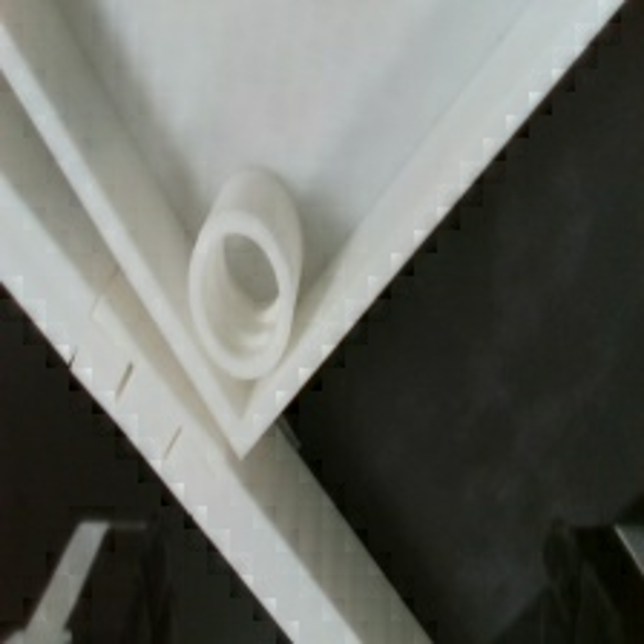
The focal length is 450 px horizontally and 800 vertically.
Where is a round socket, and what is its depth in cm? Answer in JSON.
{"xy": [254, 274], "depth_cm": 16.2}
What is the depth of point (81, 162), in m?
0.134
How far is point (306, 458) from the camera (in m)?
0.187
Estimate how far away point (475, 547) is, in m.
0.192
